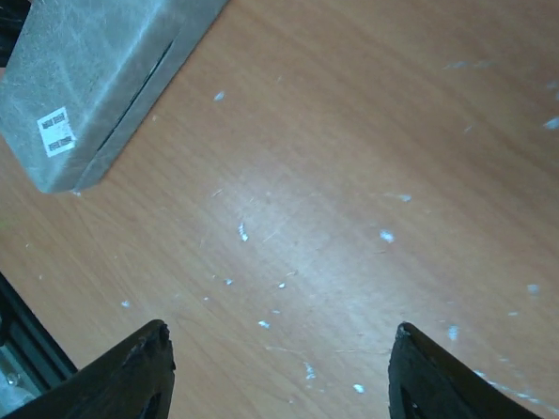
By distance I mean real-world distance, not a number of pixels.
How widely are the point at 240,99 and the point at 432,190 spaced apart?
0.10m

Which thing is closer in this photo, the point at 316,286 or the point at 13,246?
the point at 316,286

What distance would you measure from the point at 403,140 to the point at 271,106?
2.40 inches

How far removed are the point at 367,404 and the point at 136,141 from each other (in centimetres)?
18.8

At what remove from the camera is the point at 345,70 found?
0.497ft

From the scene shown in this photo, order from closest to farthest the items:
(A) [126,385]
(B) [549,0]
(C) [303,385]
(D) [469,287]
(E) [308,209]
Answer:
(A) [126,385]
(B) [549,0]
(D) [469,287]
(E) [308,209]
(C) [303,385]

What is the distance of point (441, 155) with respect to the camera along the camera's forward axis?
142mm

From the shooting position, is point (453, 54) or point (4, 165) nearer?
point (453, 54)

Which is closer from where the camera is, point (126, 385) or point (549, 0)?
point (126, 385)

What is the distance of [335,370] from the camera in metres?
0.18

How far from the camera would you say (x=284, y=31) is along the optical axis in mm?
160

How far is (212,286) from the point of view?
209mm

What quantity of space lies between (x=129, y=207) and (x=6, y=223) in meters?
0.15

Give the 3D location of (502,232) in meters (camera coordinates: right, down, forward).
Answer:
(0.084, 0.009, 0.139)

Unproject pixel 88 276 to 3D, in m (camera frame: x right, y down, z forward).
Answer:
(-0.136, 0.048, 0.259)

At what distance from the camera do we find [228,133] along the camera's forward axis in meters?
0.18

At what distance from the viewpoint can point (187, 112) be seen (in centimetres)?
19.1

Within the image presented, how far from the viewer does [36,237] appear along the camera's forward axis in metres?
0.28

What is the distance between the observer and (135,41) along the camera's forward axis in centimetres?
15.3

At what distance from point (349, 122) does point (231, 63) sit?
0.212ft

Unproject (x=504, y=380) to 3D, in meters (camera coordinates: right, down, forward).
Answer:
(0.092, 0.070, 0.149)

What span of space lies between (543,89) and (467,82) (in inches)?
0.93

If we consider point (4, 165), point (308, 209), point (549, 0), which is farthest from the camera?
point (4, 165)
